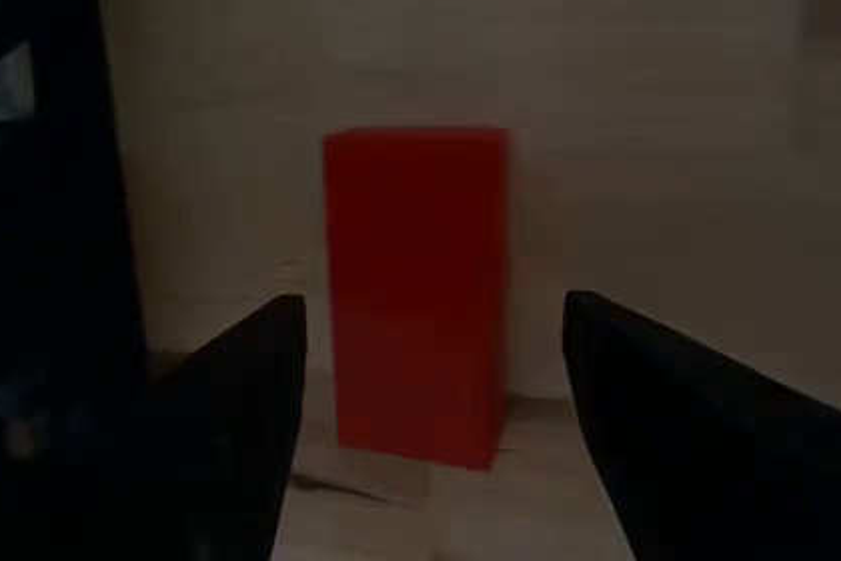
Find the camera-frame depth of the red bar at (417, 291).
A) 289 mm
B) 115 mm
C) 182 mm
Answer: B)
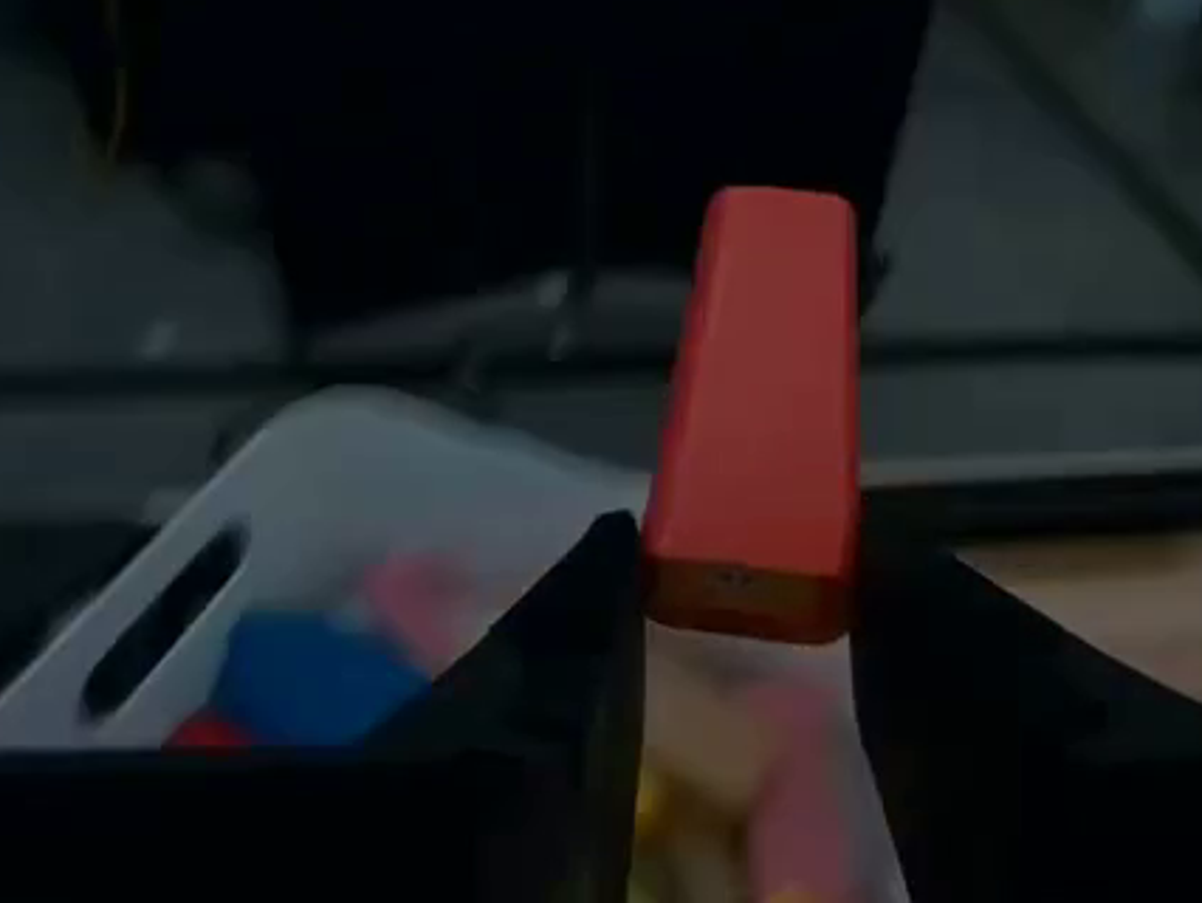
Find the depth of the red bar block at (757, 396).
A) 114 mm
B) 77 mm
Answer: A)
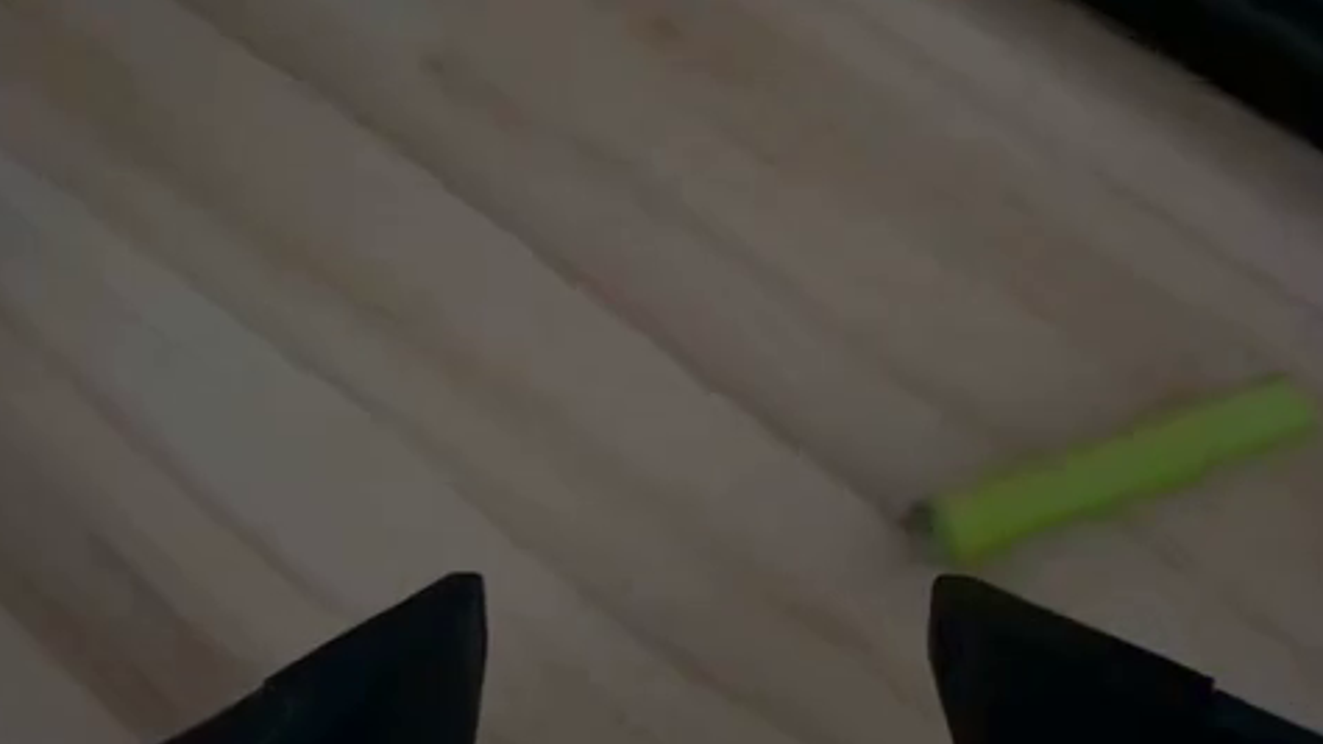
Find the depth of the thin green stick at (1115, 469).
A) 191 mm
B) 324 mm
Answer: A)
